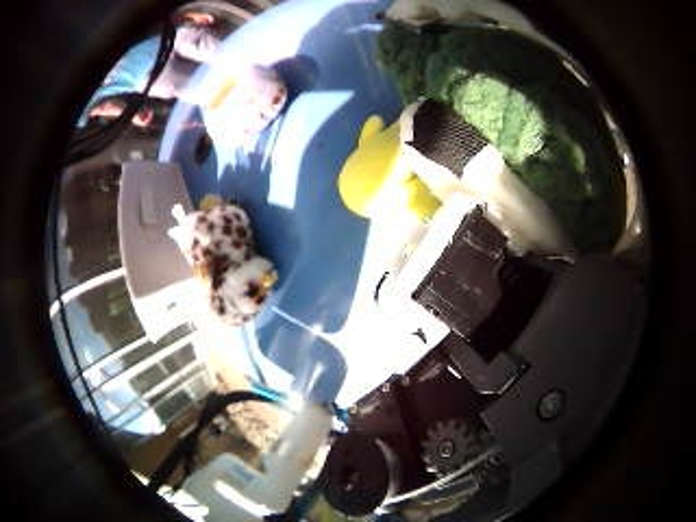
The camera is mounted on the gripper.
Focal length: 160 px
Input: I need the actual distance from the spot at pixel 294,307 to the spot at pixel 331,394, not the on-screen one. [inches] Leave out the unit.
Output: 7.1
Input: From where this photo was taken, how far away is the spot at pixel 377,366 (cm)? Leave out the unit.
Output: 18.4
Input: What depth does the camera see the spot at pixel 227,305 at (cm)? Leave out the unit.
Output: 14.3
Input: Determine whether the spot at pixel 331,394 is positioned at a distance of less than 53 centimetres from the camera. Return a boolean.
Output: true
